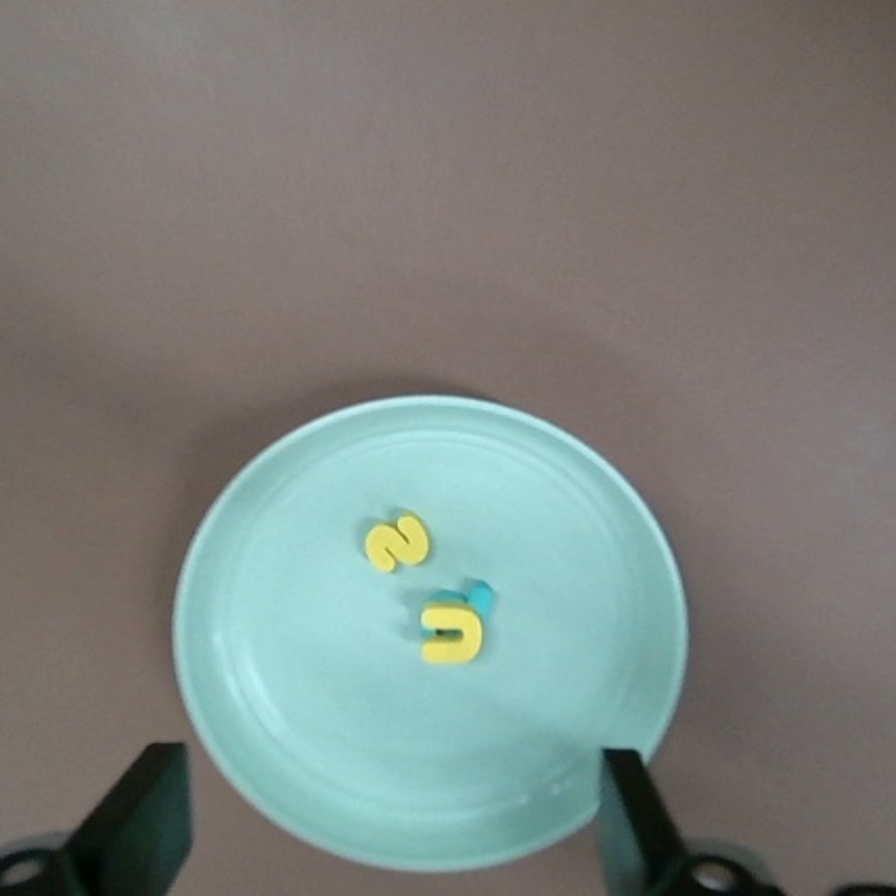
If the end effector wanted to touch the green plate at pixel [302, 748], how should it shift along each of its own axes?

0.052 metres left, 0.075 metres down and 0.174 metres forward

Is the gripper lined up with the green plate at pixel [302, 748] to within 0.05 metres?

No

